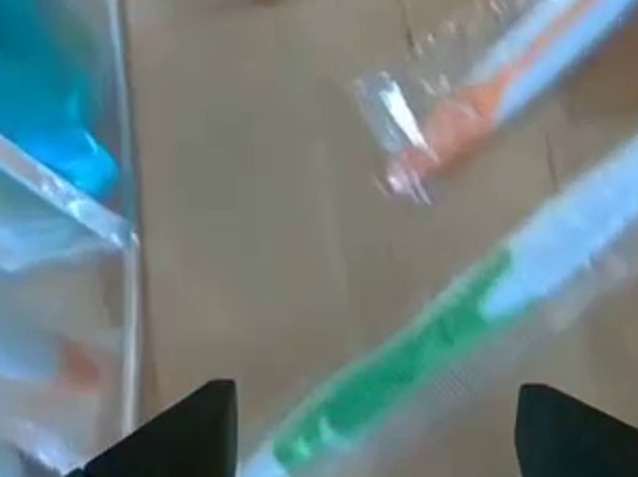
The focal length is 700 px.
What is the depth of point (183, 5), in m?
0.165
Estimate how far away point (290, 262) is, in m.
0.149
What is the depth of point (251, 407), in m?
0.145
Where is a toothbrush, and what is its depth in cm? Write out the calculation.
Pixel: (579, 225)
Edges: (473, 268), (517, 321)
Span in the image = sqrt((517 - 473)^2 + (321 - 268)^2) = 69 px
Physical span ≈ 1.4 cm
Depth = focal length * physical span / span in the image = 700 * 1.4 / 69 = 14.2 cm
